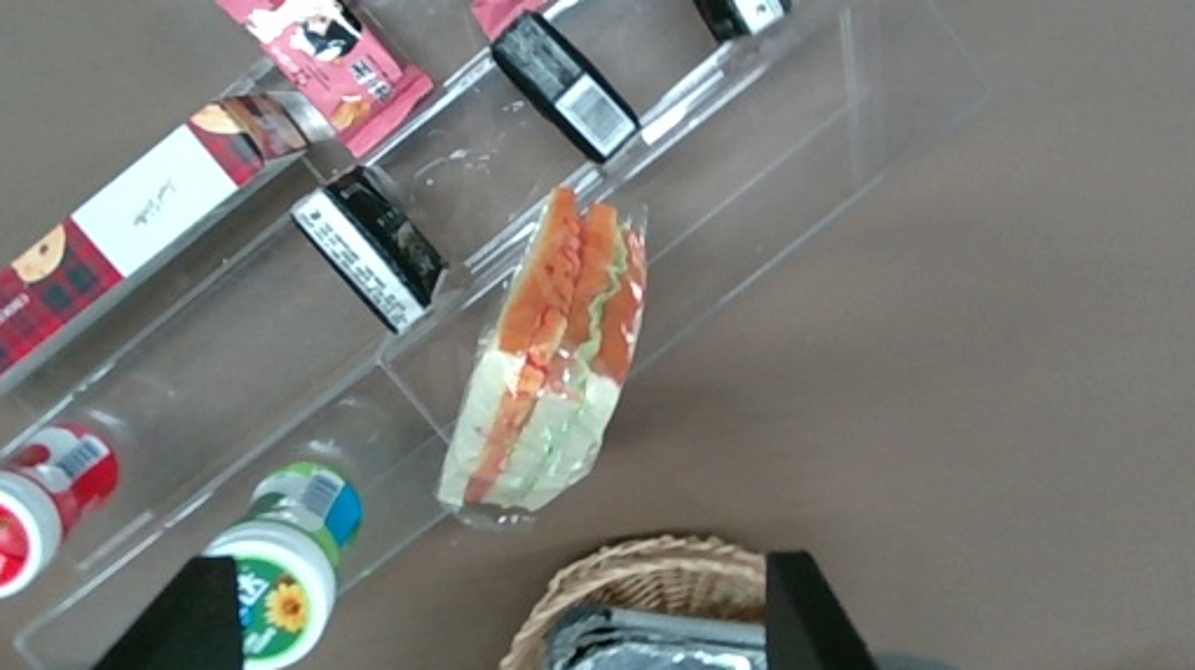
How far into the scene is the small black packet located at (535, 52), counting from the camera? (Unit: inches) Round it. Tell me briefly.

Looking through the camera, the small black packet located at (535, 52) is about 16 inches away.

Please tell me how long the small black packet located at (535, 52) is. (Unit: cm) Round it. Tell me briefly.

The maximum extent of the small black packet located at (535, 52) is roughly 7 centimeters.

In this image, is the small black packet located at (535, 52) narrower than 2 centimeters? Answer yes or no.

No.

